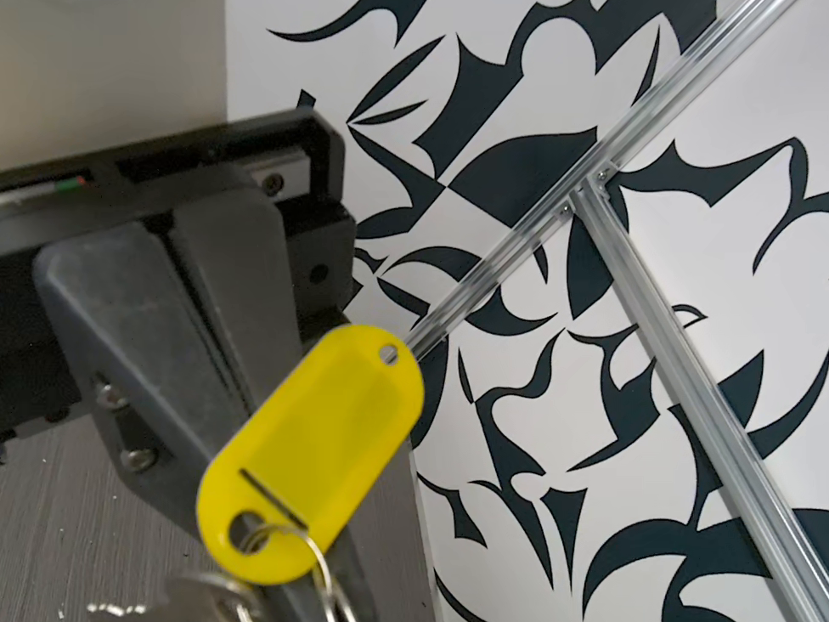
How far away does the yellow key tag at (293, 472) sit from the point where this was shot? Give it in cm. 9.2
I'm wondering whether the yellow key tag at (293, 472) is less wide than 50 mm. Yes.
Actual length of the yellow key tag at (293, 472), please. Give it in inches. 1.9
